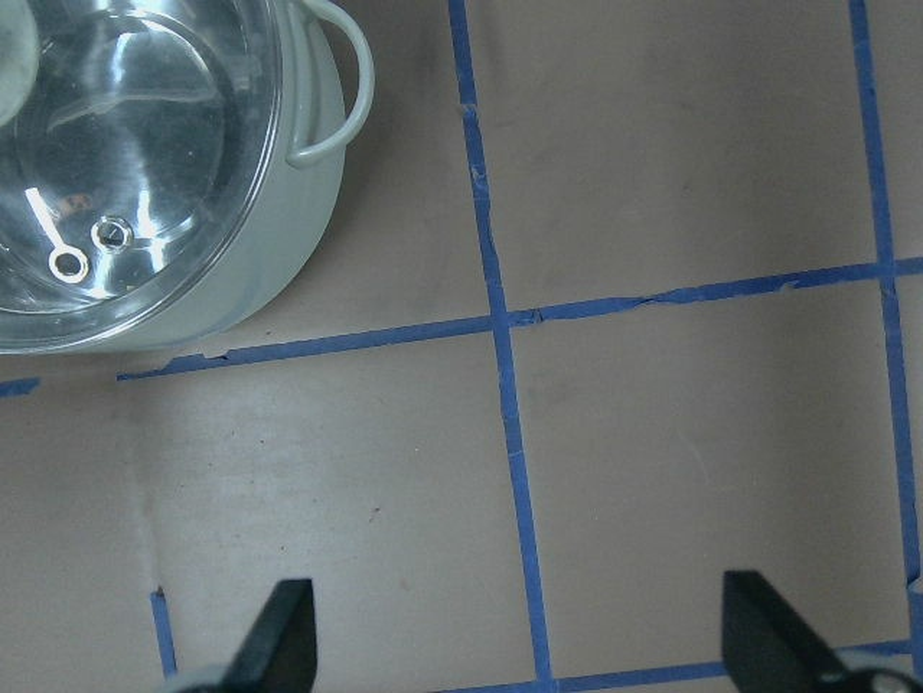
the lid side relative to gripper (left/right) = Left.
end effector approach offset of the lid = 0.214 metres.
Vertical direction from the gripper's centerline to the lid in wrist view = Up.
